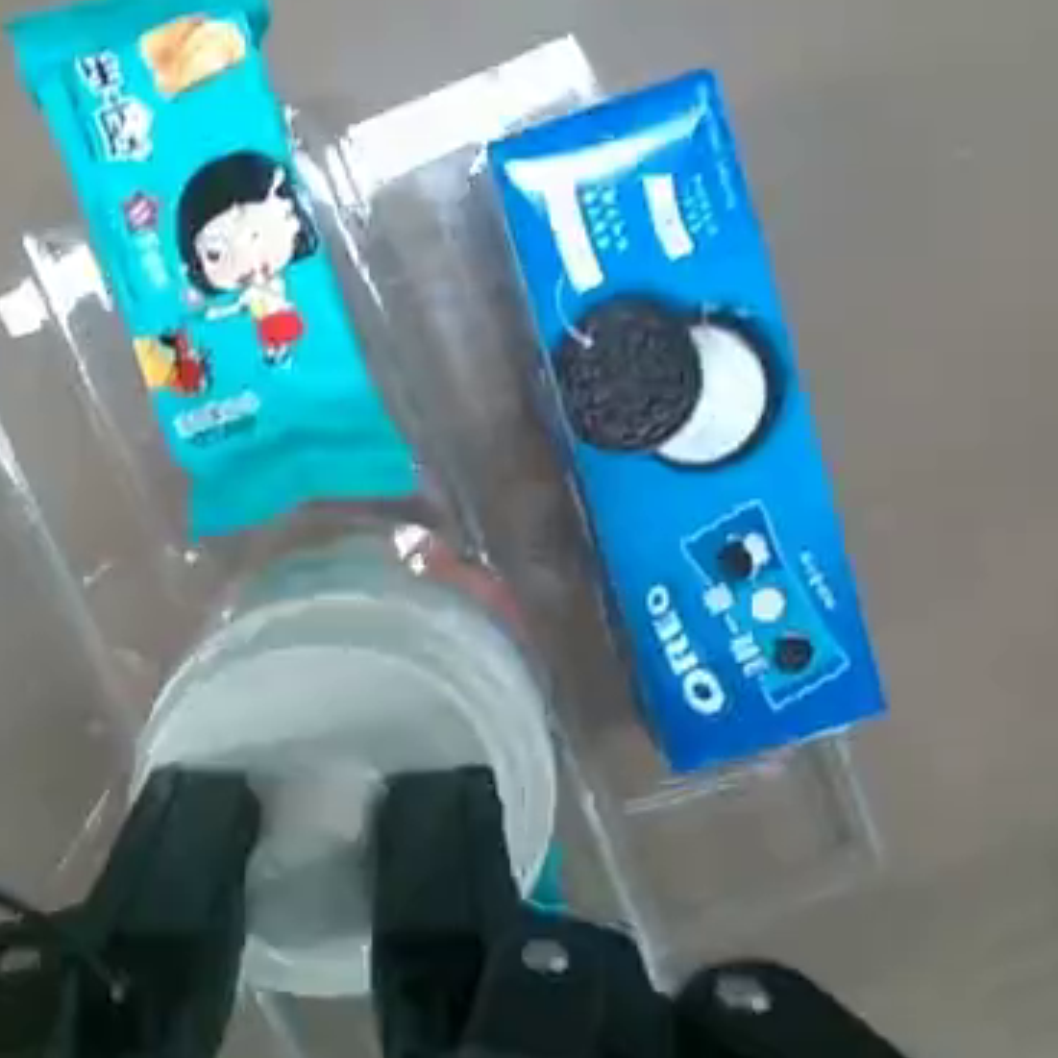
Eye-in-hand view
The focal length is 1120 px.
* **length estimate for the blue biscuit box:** 6.8 inches
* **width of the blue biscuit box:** 2.4 inches
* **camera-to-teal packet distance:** 9.4 inches
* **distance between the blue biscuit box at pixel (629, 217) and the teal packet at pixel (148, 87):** 4.8 inches
